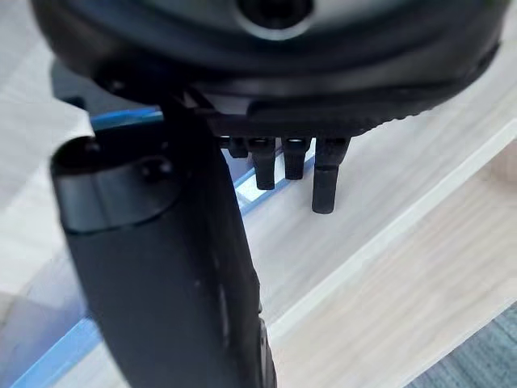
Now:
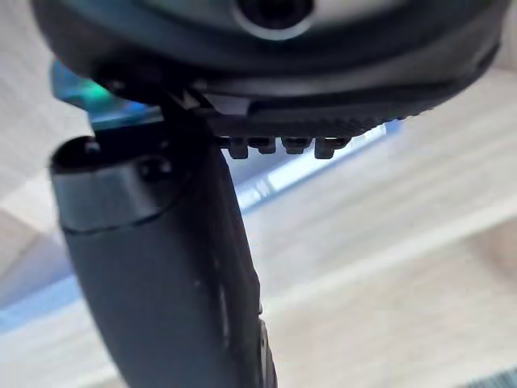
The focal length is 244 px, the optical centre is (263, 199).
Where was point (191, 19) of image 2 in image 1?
on the gripper
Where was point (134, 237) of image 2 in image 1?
on the gripper
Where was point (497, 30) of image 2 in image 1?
on the gripper
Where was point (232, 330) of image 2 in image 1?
on the gripper
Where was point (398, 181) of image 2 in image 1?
hidden
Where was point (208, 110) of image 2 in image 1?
on the gripper
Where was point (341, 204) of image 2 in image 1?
hidden
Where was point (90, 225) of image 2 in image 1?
on the gripper
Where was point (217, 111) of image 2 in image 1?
on the gripper
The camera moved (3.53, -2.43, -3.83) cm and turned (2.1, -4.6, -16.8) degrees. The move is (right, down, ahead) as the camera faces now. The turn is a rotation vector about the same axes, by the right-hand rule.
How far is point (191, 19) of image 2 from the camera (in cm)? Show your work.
Match in image 1: it moves with the camera, so can't triangulate
Depth by eye ~ 3.7 cm
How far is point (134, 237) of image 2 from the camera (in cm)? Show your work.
Match in image 1: it moves with the camera, so can't triangulate
Depth by eye ~ 4.2 cm
